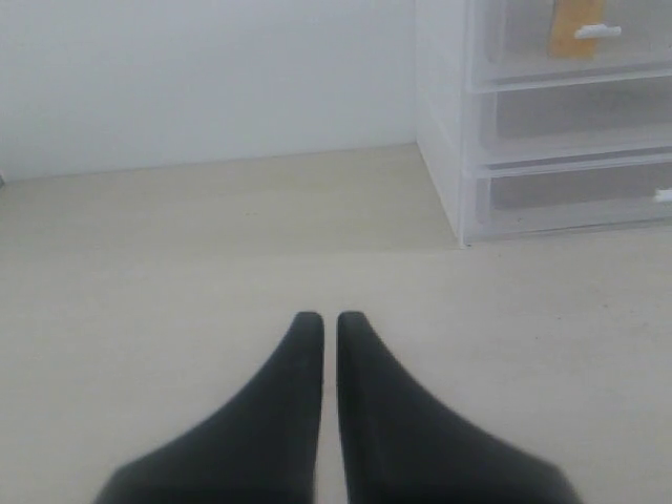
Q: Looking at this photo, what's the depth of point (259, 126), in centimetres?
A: about 67.7 centimetres
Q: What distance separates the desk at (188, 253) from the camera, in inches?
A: about 20.1 inches
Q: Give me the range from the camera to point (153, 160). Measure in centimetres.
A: about 70.3 centimetres
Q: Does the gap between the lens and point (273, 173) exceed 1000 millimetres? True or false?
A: false
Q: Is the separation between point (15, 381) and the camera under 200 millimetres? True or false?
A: false
